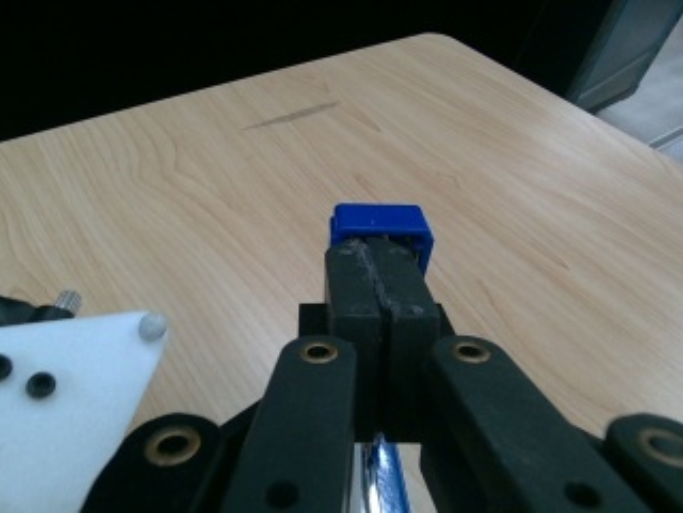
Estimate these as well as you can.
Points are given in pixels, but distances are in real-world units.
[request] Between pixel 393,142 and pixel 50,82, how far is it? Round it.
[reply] Somewhere around 0.35m.
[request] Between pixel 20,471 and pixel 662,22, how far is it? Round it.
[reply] Somewhere around 2.03m.
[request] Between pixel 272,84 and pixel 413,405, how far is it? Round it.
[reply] Somewhere around 0.38m.
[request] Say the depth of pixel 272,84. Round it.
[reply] Approximately 0.41m.
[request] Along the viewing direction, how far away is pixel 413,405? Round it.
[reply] Depth: 0.08m.
